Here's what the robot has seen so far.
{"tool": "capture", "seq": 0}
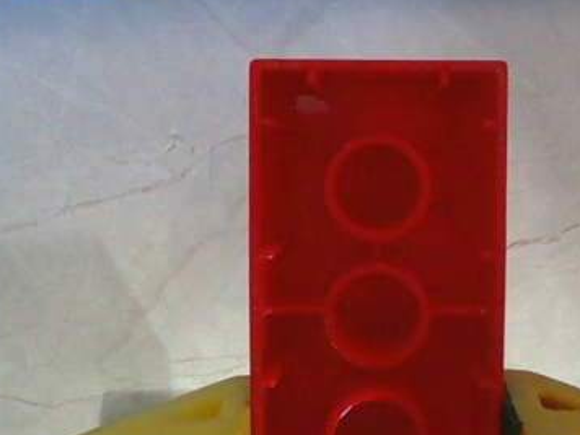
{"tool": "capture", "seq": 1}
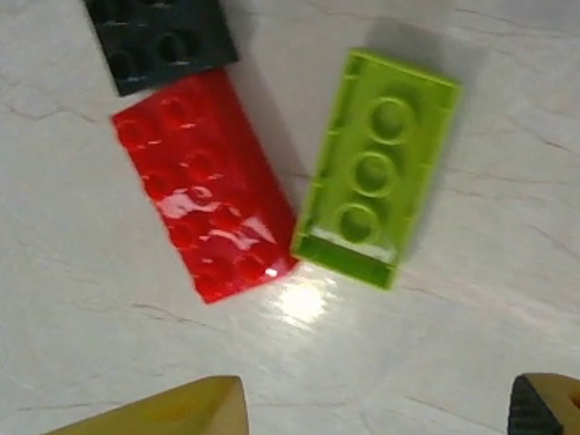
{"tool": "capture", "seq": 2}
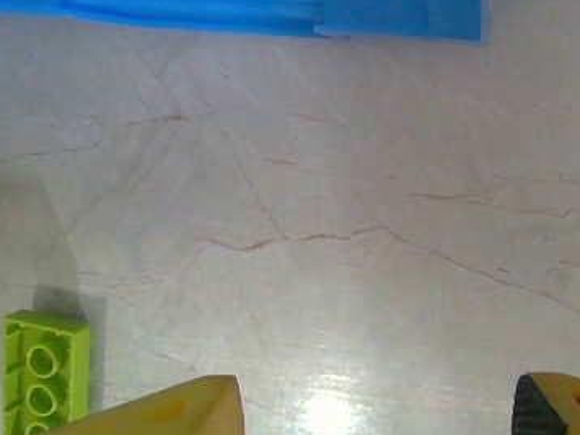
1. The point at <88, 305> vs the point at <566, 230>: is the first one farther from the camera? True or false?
true
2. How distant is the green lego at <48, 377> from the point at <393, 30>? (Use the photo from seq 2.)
They're about 0.194 m apart.
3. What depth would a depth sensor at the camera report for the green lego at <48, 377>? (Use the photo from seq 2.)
Roughly 0.262 m from the viewpoint.
